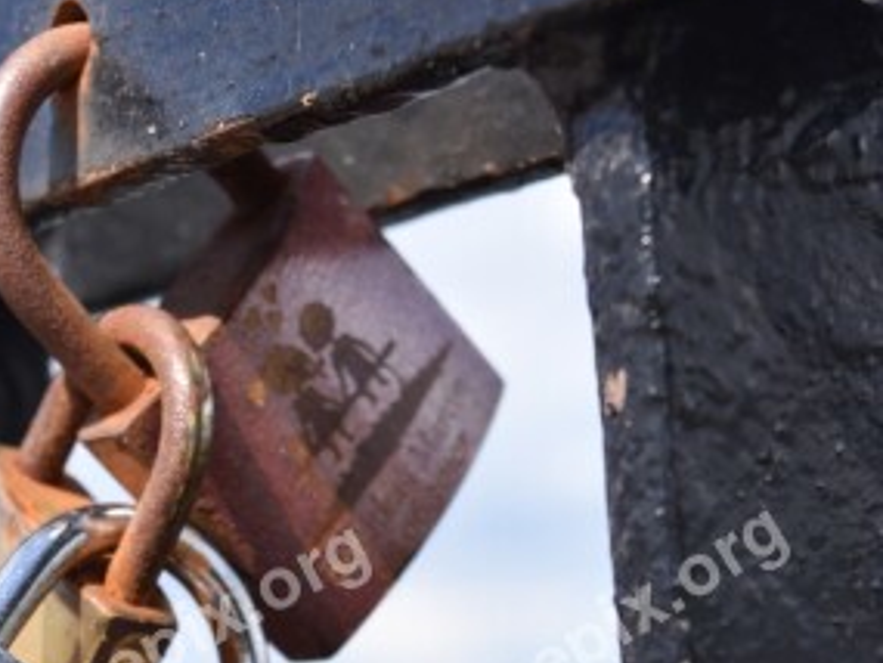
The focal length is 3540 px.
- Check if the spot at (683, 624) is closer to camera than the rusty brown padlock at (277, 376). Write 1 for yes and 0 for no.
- 1
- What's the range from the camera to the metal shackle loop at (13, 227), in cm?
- 39.2cm
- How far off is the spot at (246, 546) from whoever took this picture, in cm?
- 41.0cm
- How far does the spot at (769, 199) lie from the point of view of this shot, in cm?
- 35.6cm
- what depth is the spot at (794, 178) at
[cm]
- 35.6cm
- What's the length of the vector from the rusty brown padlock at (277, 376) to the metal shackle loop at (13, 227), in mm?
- 36mm
